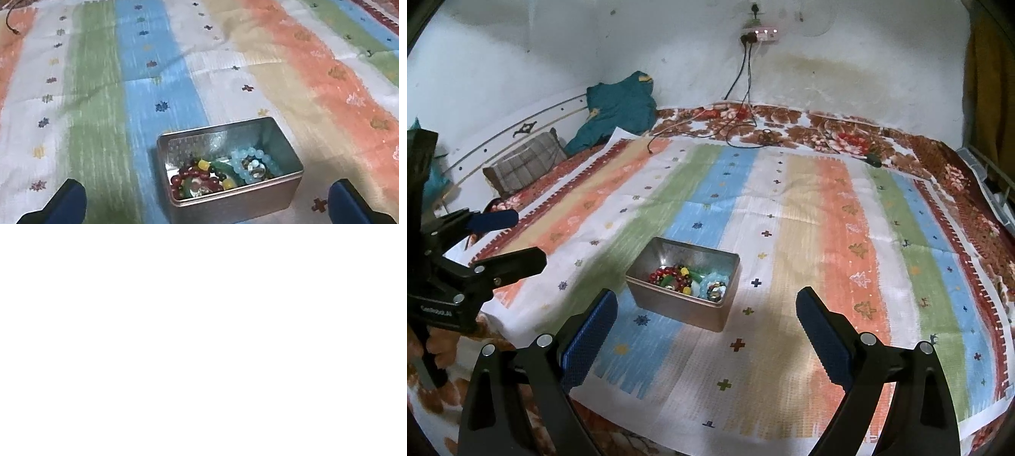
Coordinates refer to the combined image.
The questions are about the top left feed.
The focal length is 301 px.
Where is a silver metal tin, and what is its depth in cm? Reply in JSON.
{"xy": [232, 208], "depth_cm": 29.2}
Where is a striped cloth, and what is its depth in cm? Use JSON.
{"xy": [104, 95], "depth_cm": 46.5}
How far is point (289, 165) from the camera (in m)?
0.331
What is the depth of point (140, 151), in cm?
38.9
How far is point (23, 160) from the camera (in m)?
0.356
